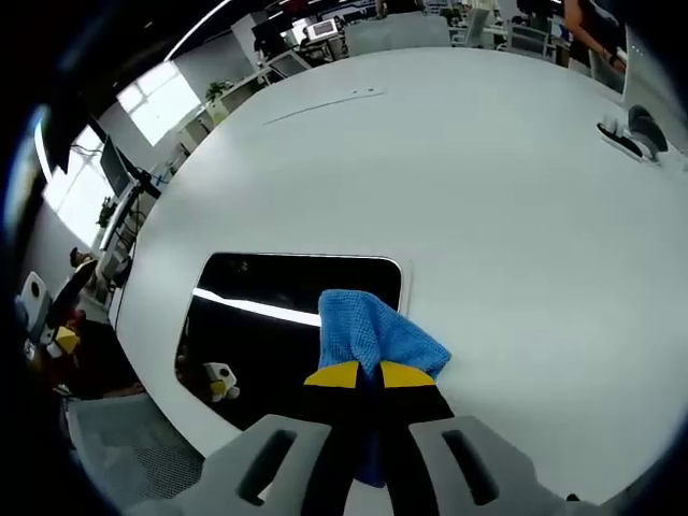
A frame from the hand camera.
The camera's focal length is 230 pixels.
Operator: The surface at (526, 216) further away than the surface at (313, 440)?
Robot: Yes
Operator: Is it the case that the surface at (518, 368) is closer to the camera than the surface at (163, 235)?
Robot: Yes
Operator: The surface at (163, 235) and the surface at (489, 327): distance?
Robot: About 54.0cm
